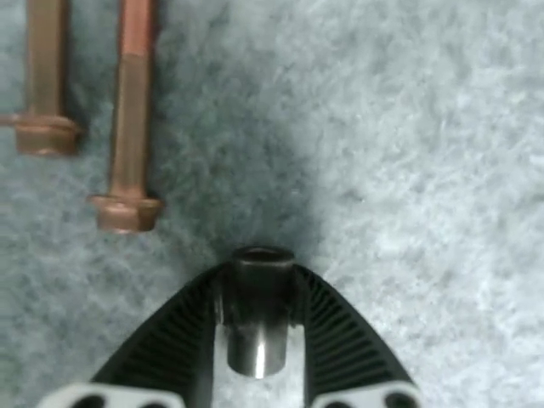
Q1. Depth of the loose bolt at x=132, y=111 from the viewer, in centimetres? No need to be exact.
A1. Its depth is about 10cm.

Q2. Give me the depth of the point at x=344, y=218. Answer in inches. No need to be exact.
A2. 5in or so.

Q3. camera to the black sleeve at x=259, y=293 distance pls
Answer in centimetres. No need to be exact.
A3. Looks like 10cm.

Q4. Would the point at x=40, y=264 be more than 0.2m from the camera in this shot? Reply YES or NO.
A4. NO

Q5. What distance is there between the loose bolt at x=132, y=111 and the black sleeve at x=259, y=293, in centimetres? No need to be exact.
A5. Somewhere around 6cm.

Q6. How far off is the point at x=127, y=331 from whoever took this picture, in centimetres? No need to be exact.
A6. About 12cm.

